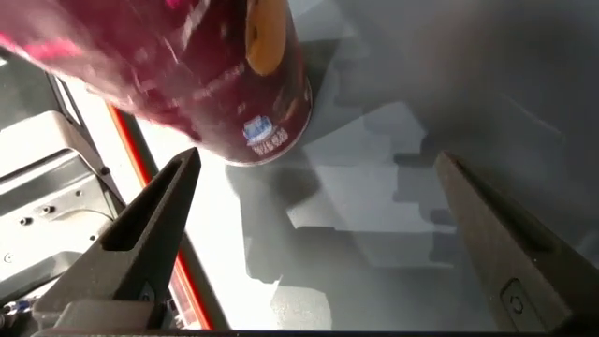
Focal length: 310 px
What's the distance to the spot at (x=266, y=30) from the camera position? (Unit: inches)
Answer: 3.3 inches
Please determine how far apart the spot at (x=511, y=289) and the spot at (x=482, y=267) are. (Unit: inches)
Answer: 0.5 inches
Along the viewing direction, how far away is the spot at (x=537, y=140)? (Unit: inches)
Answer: 5.9 inches
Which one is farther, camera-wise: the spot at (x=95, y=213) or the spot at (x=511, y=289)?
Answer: the spot at (x=95, y=213)
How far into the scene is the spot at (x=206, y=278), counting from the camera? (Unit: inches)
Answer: 6.2 inches
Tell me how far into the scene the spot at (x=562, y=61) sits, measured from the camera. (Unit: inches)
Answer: 6.2 inches
